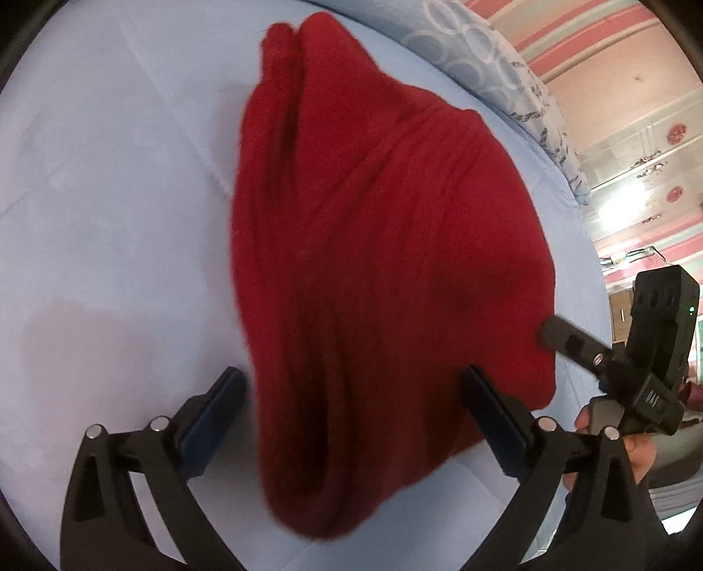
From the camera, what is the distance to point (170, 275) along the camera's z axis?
101 millimetres

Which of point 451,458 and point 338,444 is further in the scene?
point 451,458

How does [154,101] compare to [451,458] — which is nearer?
[154,101]

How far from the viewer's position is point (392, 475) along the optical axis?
0.109 meters

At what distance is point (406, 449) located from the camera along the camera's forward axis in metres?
0.112

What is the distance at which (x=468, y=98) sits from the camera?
1.256 ft

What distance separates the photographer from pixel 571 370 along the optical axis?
13.18 inches

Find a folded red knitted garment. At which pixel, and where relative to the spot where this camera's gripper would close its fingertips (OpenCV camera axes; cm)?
[373, 263], offset (1.0, -4.6, -0.7)

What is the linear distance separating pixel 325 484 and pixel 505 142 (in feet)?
1.870

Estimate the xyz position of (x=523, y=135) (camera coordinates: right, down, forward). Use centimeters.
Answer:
(43.0, -38.3, 49.4)

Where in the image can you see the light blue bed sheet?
[110, 197]

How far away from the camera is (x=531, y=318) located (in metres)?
0.143

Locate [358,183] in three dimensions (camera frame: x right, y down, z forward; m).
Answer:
(0.004, -0.053, 0.129)

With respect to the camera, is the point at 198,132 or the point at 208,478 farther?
the point at 198,132

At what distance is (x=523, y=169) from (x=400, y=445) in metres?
0.538

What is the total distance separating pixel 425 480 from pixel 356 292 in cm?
13.4

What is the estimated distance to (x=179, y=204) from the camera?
0.110 meters

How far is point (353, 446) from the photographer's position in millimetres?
107

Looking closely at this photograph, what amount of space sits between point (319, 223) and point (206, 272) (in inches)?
2.24

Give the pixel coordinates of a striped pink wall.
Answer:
[615, 66]
